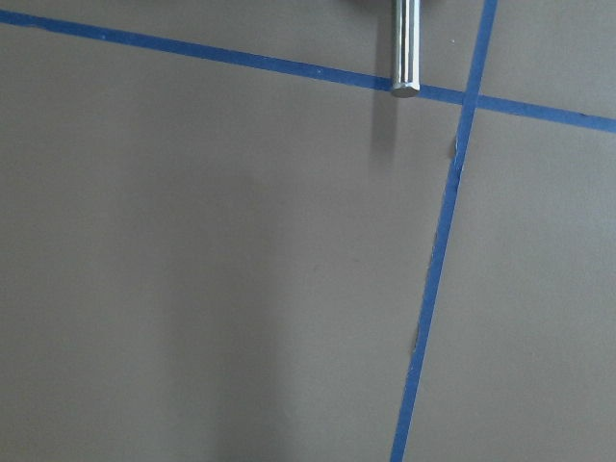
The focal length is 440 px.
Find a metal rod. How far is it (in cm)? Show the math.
Position in the image: (405, 66)
Edge pixels: (393, 48), (419, 48)
Apparent span = 419 - 393 = 26 px
Real span ≈ 1.7 cm
Depth = focal length × real span / apparent span = 440 × 1.7 / 26 = 28.8 cm
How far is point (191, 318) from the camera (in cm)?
35.8
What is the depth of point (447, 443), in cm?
36.1
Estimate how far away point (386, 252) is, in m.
0.352
